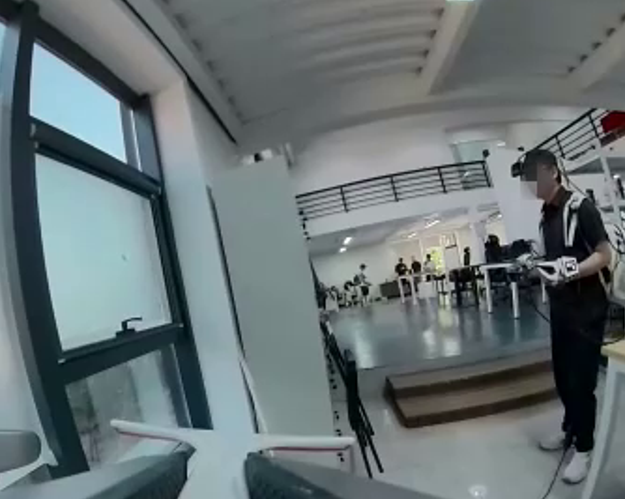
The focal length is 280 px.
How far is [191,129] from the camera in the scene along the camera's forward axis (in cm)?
156.5

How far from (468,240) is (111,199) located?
4928mm

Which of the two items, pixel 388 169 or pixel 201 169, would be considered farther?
pixel 388 169

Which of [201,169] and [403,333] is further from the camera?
[403,333]

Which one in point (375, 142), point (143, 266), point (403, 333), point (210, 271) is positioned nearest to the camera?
point (143, 266)

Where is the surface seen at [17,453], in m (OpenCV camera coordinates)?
(-0.189, 0.129, 0.086)

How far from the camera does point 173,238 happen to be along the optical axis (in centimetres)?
148.3

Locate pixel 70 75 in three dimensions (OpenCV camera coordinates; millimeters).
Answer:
(-1088, -968, 1027)

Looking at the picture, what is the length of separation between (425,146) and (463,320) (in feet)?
8.372

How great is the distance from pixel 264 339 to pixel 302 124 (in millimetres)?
2253

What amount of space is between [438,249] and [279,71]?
358.0 cm

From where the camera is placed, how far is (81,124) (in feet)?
3.452

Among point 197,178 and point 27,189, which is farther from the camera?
point 197,178

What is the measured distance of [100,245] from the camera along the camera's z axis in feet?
3.239

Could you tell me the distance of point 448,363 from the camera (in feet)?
9.082

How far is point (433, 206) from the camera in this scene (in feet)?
16.268

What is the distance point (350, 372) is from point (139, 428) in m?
1.482

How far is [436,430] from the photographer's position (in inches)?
71.33

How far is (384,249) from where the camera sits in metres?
4.838

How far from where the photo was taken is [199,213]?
150.0 centimetres

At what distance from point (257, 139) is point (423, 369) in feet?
9.202

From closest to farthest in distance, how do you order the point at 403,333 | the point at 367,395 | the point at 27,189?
1. the point at 27,189
2. the point at 367,395
3. the point at 403,333

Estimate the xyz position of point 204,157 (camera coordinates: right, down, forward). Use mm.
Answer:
(-608, -574, 1629)
